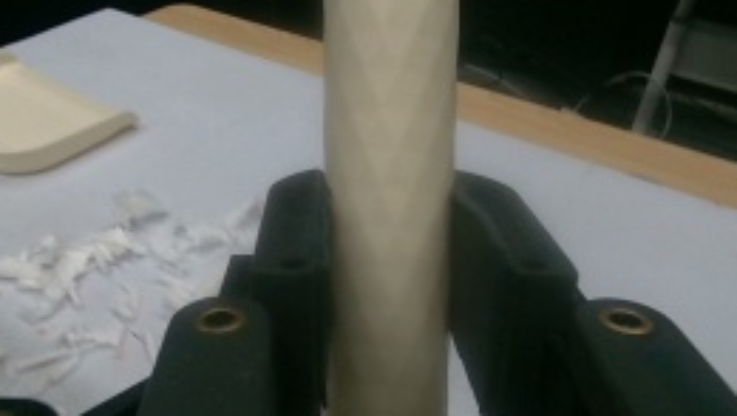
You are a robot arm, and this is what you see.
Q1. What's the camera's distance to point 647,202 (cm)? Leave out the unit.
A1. 40

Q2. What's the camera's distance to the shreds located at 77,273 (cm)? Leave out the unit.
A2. 33

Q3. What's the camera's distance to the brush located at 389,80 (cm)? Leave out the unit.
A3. 9

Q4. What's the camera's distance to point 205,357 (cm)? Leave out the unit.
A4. 7

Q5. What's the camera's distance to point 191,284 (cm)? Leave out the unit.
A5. 33

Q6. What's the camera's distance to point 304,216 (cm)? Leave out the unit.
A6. 9

